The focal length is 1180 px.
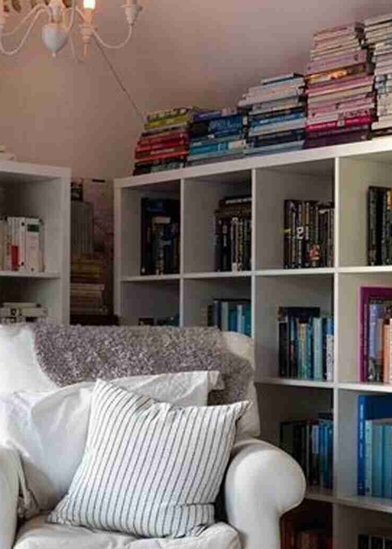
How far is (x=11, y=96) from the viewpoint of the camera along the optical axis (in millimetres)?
4710

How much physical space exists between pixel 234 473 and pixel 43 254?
1.57 metres

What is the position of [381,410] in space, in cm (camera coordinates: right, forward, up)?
(61, 389, -45)

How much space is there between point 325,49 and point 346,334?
0.95m

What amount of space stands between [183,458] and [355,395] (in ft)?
2.85

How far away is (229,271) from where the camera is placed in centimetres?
442

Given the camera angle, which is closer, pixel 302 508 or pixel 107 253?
pixel 302 508

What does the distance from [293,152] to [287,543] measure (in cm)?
134

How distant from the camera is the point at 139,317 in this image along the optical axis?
4.84 m

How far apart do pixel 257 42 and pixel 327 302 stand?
3.52ft

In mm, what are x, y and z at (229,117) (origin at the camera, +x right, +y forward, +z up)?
(122, 4379, 574)

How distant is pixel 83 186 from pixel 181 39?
2.34 feet

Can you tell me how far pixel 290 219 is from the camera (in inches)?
165

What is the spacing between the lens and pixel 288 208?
4203mm

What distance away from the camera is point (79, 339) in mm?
3767

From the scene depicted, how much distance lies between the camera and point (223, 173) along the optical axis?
4.31m

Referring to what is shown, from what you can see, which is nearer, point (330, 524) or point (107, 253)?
point (330, 524)

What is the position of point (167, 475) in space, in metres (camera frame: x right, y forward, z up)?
(-0.08, 3.19, -0.55)

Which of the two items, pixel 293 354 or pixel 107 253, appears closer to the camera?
pixel 293 354

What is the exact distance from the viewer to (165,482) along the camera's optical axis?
3.18 meters

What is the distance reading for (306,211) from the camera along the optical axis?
415 cm
